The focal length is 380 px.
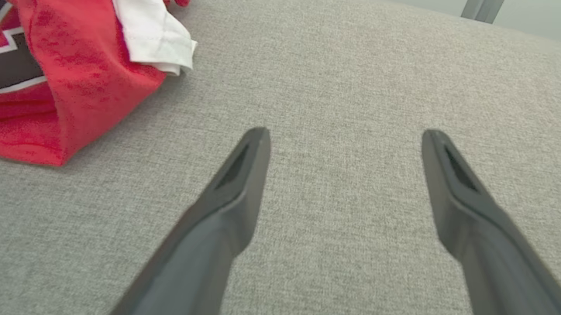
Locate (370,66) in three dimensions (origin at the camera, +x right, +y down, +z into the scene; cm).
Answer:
(7.1, -7.1, 28.7)

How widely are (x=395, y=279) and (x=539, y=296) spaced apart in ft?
0.41

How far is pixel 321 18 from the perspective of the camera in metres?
0.34

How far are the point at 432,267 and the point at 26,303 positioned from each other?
0.570 feet

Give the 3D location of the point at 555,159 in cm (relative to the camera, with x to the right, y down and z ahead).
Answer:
(18.7, 0.2, 23.6)

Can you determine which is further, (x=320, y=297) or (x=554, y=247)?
(x=554, y=247)

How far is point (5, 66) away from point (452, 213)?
20.6cm

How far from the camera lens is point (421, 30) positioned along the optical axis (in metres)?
0.35

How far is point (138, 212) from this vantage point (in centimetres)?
18.9

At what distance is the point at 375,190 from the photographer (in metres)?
0.21

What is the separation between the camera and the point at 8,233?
0.18 m

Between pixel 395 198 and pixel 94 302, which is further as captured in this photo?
pixel 395 198

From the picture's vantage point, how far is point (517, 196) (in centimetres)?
21.3

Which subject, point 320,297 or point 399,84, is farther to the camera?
point 399,84

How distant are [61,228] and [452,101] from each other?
25.1cm

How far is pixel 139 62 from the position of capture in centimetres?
20.1

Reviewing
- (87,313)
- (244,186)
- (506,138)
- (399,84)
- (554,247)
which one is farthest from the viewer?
(399,84)

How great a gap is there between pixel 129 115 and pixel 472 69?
0.882ft

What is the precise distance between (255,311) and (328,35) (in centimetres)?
23.2

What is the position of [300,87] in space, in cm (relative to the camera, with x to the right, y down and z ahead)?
(1.4, -4.9, 26.0)

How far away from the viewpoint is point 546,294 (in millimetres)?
59

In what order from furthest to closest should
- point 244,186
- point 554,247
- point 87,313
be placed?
point 554,247 > point 87,313 > point 244,186

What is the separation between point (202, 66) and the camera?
10.43 inches
